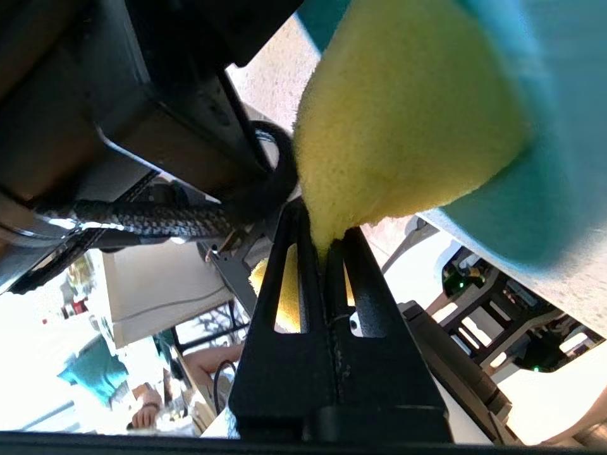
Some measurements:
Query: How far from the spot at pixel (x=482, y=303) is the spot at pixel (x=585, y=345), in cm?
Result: 21.9 cm
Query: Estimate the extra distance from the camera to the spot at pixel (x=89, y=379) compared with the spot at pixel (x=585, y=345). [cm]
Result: 286.6 cm
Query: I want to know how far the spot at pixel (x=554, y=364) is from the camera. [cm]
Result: 93.8 cm
